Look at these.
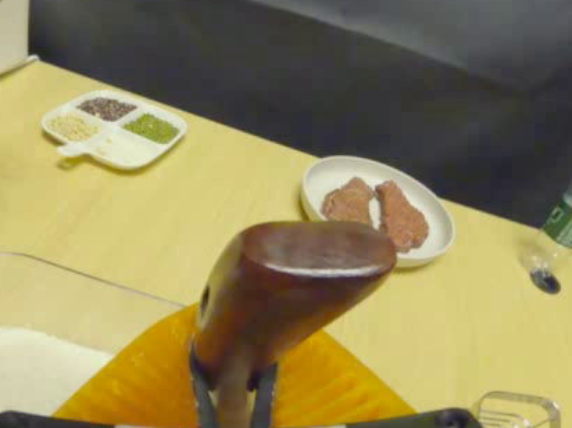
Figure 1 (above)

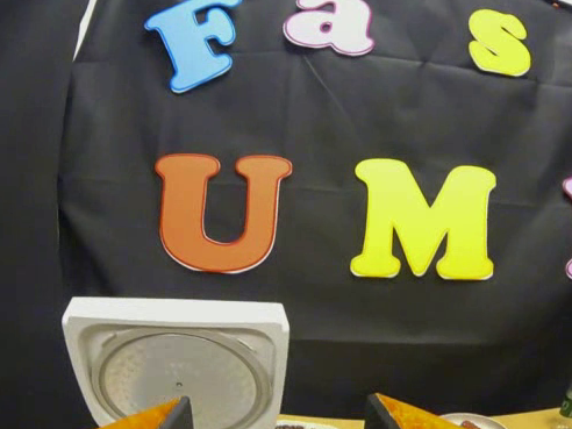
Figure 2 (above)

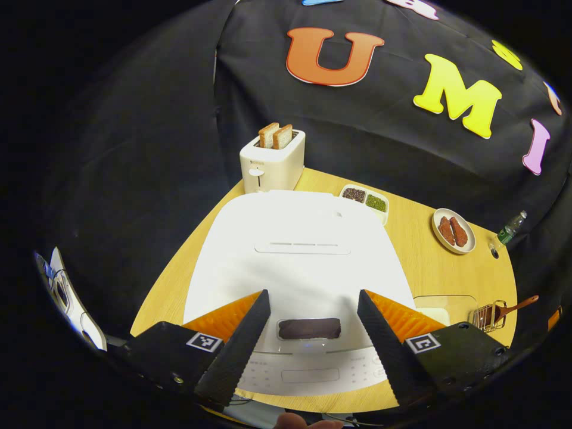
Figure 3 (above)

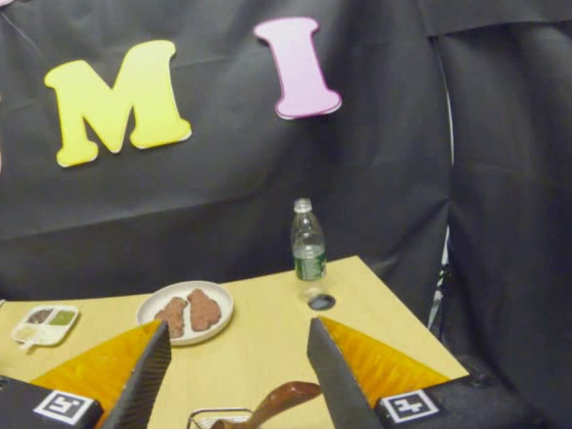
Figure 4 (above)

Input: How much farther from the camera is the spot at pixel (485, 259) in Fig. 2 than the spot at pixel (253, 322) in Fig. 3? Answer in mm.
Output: 625 mm.
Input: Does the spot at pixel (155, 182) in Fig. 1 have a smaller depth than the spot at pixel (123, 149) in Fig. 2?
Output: Yes.
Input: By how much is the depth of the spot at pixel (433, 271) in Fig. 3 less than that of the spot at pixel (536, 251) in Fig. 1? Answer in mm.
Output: 207 mm.
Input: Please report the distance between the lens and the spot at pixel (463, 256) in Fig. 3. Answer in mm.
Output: 360 mm.
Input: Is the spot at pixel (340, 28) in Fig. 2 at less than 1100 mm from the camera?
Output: Yes.
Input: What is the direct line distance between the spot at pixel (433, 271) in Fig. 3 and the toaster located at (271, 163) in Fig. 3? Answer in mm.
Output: 478 mm.
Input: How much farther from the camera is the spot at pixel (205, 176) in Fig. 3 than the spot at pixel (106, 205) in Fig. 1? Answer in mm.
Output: 297 mm.
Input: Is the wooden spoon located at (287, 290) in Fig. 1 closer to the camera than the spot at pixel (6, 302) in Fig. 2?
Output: Yes.
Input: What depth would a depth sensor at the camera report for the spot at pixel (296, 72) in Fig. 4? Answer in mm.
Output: 721 mm.
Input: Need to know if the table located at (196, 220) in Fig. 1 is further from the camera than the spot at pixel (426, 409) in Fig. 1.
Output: Yes.
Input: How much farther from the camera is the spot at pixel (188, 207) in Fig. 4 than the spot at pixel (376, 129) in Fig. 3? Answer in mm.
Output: 234 mm.
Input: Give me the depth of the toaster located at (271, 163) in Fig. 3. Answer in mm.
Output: 391 mm.
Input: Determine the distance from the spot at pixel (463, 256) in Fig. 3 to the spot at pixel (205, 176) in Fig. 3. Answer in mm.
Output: 965 mm.
